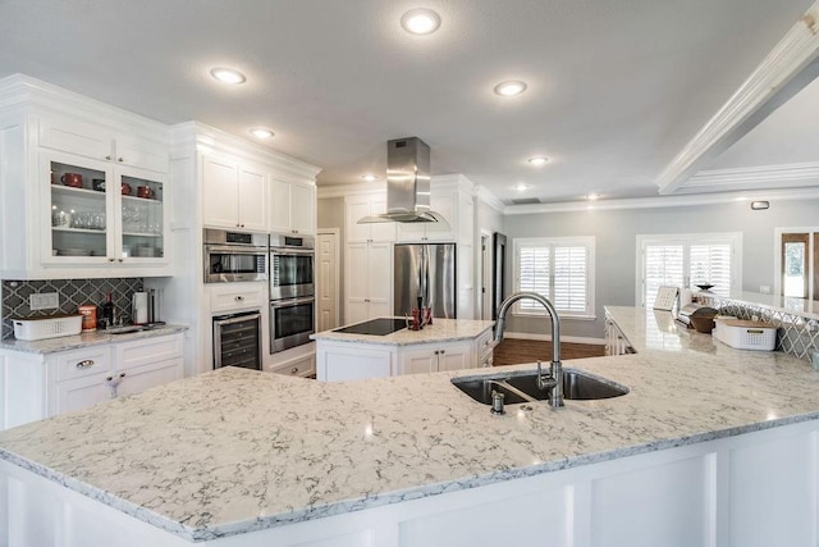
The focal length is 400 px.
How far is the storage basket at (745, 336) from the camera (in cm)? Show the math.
Opposite edges: (713, 329), (776, 339)
Physical span ~ 37.1 cm
Span in the image = sqrt((776 - 713)**2 + (339 - 329)**2) = 64 px
Depth = focal length * physical span / span in the image = 400 * 37.1 / 64 = 231.9 cm
